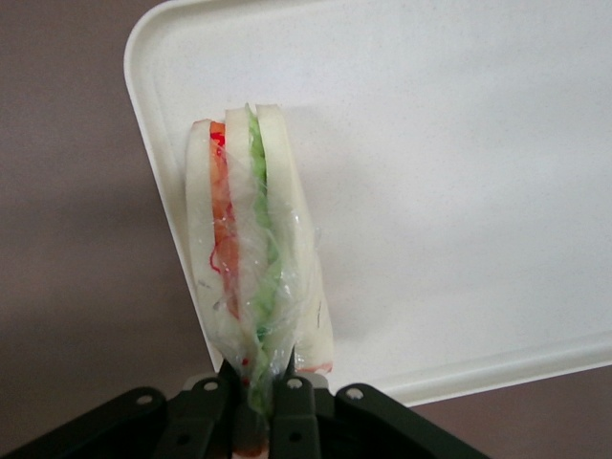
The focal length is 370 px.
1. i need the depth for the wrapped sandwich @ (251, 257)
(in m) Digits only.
0.134
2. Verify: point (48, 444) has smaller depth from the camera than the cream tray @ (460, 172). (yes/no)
yes
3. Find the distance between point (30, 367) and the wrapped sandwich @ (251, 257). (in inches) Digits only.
8.3
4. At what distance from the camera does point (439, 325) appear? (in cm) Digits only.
25.1
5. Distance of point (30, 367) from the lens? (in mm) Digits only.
242
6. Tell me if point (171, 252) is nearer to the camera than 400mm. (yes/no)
yes
